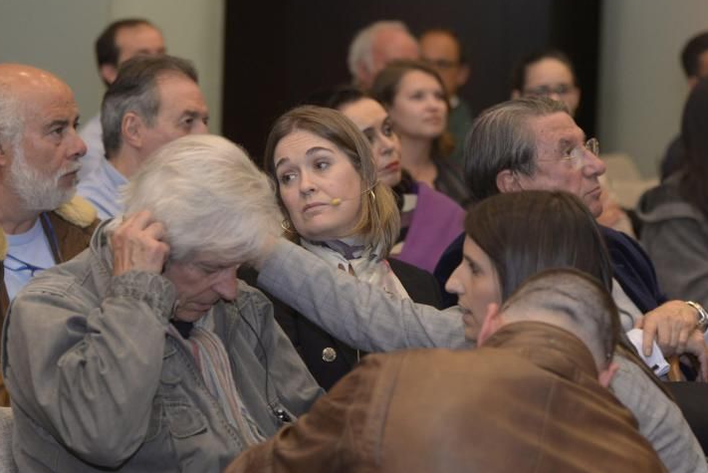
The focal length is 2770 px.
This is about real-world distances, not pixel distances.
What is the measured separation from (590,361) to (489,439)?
34cm

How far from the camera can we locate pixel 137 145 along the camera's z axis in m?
8.78

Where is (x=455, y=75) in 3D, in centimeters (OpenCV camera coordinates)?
(55, -87, 1495)

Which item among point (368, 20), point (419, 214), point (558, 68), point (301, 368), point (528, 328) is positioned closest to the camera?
point (528, 328)

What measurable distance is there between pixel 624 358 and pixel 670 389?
0.67 meters

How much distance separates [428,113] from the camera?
35.3 ft

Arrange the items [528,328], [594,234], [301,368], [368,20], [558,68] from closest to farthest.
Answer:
1. [528,328]
2. [594,234]
3. [301,368]
4. [558,68]
5. [368,20]

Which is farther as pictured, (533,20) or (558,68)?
(533,20)

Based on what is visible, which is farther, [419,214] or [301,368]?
[419,214]

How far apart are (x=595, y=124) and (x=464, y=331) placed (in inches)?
460

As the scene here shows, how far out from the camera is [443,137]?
457 inches

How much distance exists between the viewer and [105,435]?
483cm

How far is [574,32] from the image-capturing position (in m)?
17.0

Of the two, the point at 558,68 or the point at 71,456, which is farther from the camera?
the point at 558,68

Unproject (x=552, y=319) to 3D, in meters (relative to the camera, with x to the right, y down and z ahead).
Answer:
(0.30, 0.12, 4.19)

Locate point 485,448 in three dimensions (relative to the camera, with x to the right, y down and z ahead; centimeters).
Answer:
(18, 29, 381)

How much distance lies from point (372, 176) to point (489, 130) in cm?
34

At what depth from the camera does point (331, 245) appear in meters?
6.69

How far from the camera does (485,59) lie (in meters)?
17.1

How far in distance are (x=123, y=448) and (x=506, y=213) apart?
2.60 feet

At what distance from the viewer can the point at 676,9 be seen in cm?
1623

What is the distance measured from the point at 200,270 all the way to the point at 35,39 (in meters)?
6.41

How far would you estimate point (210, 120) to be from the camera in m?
12.3
